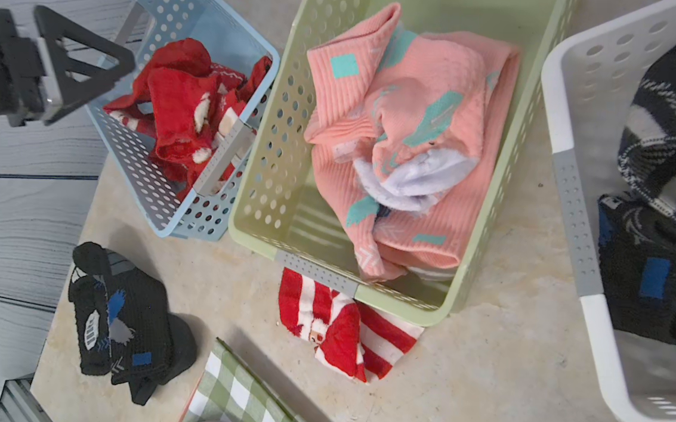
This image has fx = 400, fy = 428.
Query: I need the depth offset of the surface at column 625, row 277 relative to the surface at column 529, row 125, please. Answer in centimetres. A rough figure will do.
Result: -8
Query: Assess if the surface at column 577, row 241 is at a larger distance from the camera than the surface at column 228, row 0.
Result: no
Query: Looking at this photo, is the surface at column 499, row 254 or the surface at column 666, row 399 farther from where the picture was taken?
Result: surface at column 499, row 254
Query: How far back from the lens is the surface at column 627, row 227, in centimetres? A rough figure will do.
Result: 25
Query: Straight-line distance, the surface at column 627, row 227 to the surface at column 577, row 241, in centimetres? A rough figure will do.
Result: 4
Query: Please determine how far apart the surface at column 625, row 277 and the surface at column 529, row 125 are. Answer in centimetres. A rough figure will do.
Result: 13
